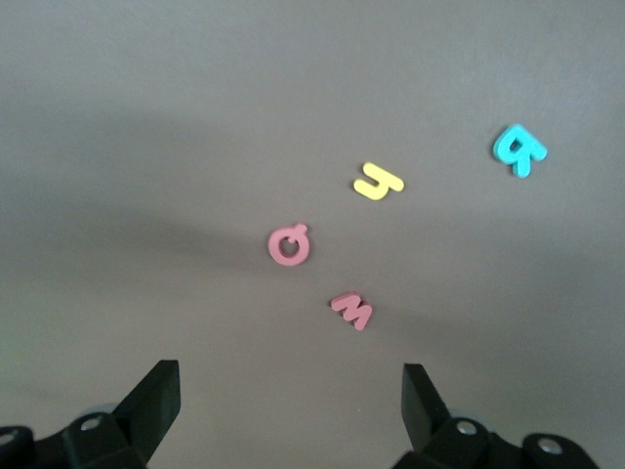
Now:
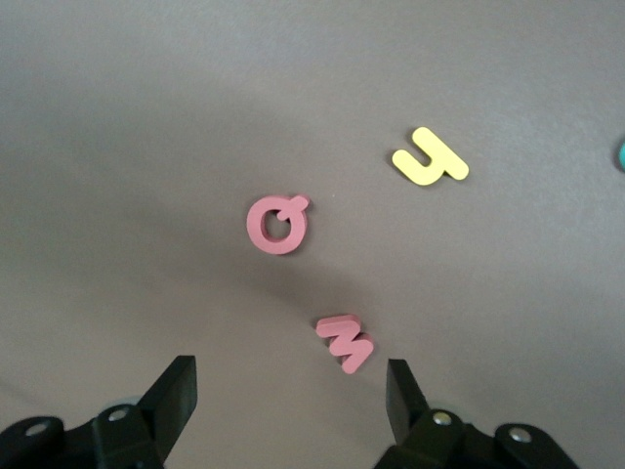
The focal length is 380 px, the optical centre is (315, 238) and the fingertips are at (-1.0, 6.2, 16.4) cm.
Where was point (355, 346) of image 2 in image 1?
[360, 311]
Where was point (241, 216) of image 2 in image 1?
[263, 245]
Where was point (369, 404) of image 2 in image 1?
[377, 349]
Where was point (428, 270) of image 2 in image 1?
[395, 251]
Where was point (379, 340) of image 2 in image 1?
[375, 303]
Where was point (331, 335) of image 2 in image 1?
[342, 308]
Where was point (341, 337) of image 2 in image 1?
[349, 308]
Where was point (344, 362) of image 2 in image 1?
[355, 323]
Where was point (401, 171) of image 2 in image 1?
[361, 193]
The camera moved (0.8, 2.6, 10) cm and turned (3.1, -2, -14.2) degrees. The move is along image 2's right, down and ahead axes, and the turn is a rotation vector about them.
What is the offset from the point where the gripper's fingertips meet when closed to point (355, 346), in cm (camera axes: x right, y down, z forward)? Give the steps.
In image 1: (360, 311)
Lens distortion: small
Without the rotation = (360, 311) rotated by (-3.1, 2, 14.2) degrees = (352, 343)
Shift in x = 352 - 355 = -3 px, too small to triangulate
Depth by eye ≈ 21.9 cm
Right of the camera = (x - centre x) * depth / focal length = (355 - 315) * 21.9 / 380 = 2.3 cm
Down from the camera = (y - centre y) * depth / focal length = (346 - 238) * 21.9 / 380 = 6.2 cm
Offset = (right, down, depth) - fingertips = (2.3, 6.2, 21.9) - (-1.0, 6.2, 16.4) = (3.3, 0.0, 5.5) cm
If I closed now, would that point be between the fingertips? no
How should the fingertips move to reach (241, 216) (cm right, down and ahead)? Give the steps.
In image 1: (263, 245)
Lens distortion: small
Without the rotation = (263, 245) rotated by (-3.1, 2, 14.2) degrees = (274, 254)
Shift in y = 254 - 216 = 38 px
Pixels from centre = 254 - 238 = 16 px
Depth = (focal length * move down - pixels from centre * move ahead) / shift = (380 * 2.6 - 16 * 10) / 38 = (988 - 160) / 38 = 828 / 38 = 21.8 cm
Right of the camera = (x - centre x) * depth / focal length = (241 - 315) * 21.8 / 380 = -4.2 cm
Down from the camera = (y - centre y) * depth / focal length = (216 - 238) * 21.8 / 380 = -1.3 cm
Offset = (right, down, depth) - fingertips = (-4.2, -1.3, 21.8) - (-1.0, 6.2, 16.4) = (-3.2, -7.5, 5.4) cm
If I closed now, would that point be between the fingertips? no
